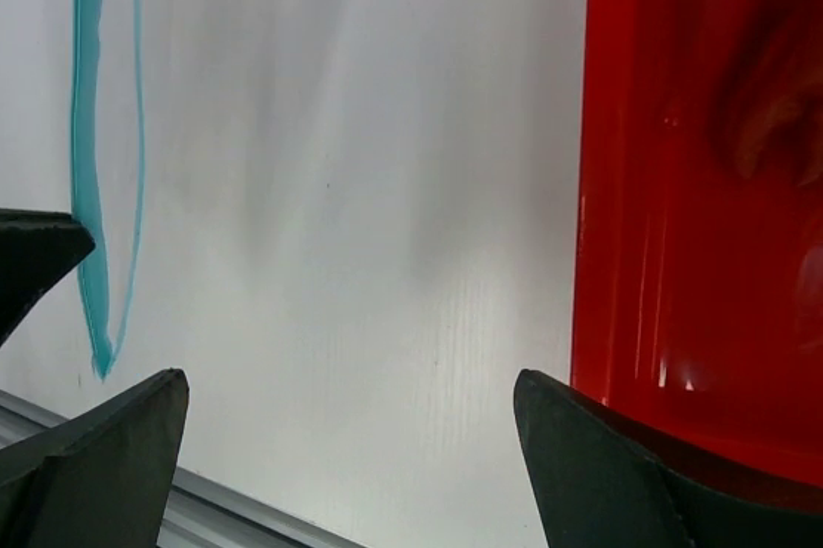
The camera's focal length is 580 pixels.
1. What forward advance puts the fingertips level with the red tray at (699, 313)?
About 2.6 inches
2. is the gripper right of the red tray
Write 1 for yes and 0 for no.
0
